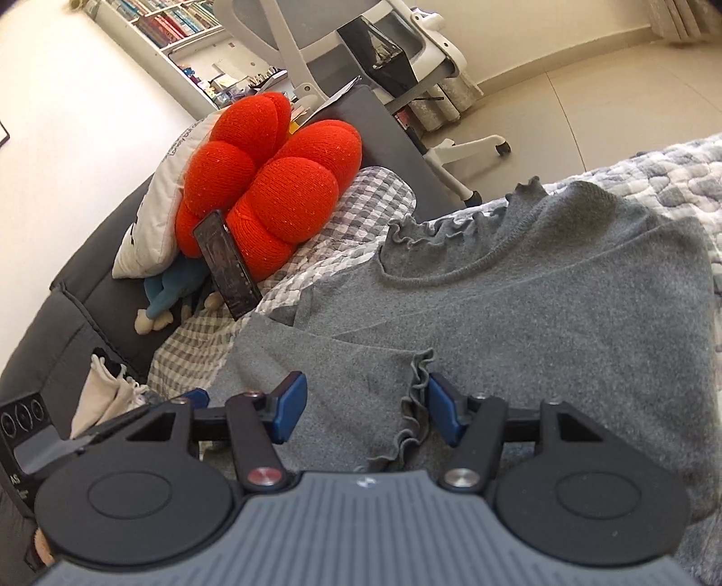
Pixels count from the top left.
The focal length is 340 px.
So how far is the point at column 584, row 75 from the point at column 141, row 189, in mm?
1943 mm
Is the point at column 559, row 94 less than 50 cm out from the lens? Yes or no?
No
